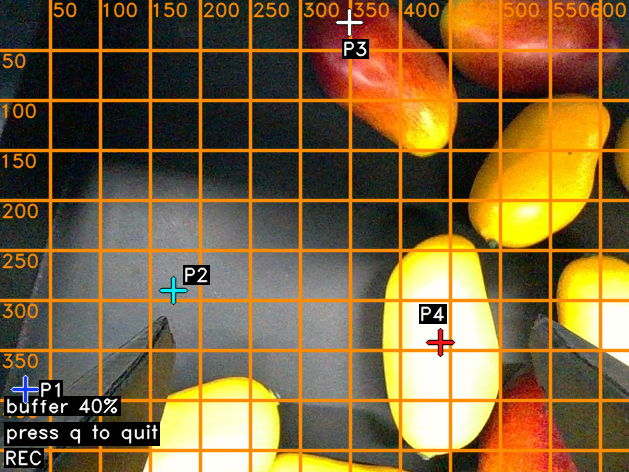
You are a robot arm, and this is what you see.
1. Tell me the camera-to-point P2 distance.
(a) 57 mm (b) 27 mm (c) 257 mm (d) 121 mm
(c)
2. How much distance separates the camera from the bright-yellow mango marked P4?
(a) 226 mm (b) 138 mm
(a)
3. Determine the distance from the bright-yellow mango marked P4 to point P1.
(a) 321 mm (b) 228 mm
(b)
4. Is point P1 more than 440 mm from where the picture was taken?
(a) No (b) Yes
(a)
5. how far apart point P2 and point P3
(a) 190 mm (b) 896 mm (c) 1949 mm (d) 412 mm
(a)
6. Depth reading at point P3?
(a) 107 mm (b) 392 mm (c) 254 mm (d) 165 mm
(c)
